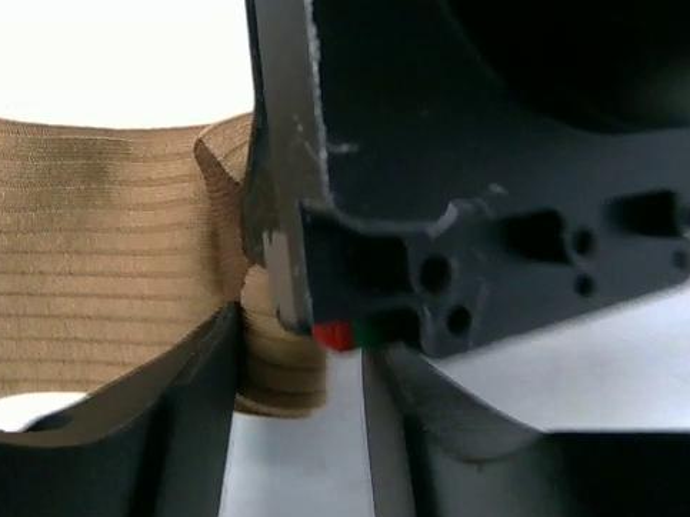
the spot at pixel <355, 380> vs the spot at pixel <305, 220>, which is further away The spot at pixel <355, 380>.
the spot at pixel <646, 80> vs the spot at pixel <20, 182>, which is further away The spot at pixel <20, 182>.
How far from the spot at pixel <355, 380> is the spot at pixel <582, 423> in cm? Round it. 7 cm.
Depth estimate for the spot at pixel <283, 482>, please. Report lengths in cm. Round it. 16 cm.
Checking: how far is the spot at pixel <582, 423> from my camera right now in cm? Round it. 18 cm.
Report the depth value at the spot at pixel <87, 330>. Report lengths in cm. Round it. 16 cm.
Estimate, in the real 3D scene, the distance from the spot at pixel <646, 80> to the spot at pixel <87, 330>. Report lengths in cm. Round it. 15 cm.
